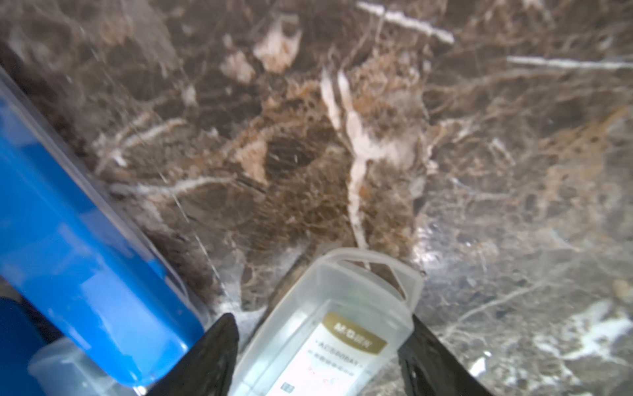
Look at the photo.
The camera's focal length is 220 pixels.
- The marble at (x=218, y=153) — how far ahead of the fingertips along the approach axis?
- 18 mm
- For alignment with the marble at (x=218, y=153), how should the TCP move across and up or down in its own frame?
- Left: 37 mm and up: 65 mm
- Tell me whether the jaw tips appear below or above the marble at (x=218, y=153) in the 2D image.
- Below
